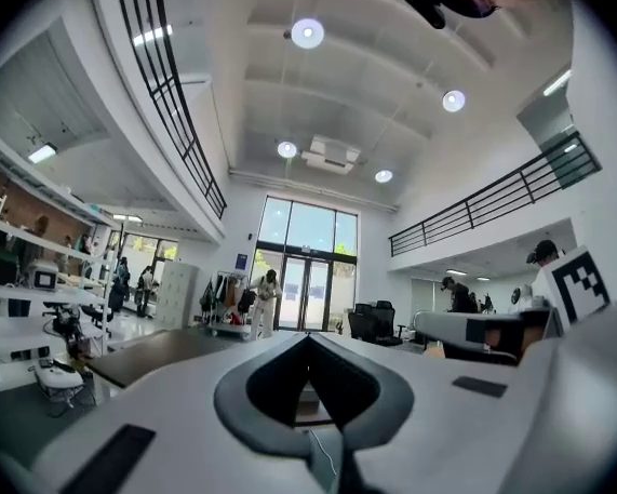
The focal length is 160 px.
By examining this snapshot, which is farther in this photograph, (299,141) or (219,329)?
(299,141)

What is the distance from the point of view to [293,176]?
5.84m

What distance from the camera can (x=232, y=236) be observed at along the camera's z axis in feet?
16.52

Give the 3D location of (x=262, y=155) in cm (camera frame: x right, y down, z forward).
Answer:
(-172.0, -342.4, 552.3)

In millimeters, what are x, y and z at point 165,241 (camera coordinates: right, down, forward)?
(-4752, -220, 4441)

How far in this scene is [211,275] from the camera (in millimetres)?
4533

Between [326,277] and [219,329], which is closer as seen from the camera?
[219,329]

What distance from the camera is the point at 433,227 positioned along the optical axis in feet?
13.75

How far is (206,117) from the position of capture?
3032 mm

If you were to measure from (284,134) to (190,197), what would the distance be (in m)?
3.71

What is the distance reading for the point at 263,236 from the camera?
18.102ft

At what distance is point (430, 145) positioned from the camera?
13.676ft

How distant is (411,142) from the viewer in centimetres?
428.0

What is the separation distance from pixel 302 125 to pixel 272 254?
4291mm

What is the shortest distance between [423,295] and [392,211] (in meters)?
3.57

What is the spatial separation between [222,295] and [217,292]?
6.30 inches

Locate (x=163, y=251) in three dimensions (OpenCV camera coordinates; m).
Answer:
(-4.766, 0.102, 4.350)

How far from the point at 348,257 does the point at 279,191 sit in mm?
3564

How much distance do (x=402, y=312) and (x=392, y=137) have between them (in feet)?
19.98

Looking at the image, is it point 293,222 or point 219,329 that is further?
point 293,222

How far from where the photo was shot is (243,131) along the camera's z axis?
4.64 meters
